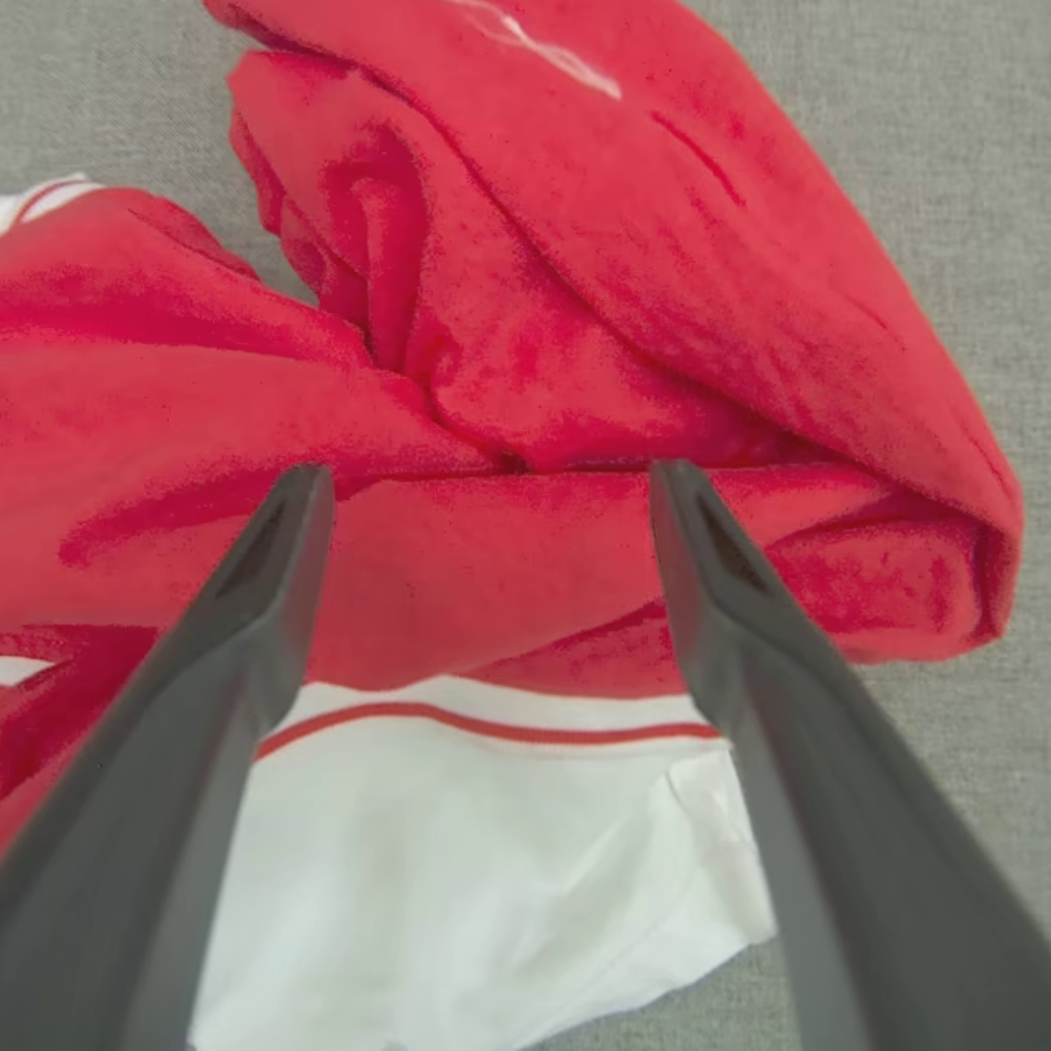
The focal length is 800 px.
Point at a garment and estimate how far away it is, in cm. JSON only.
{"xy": [586, 258], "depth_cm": 13.1}
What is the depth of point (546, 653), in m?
0.144
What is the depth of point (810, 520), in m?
0.140
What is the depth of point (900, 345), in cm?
13.1
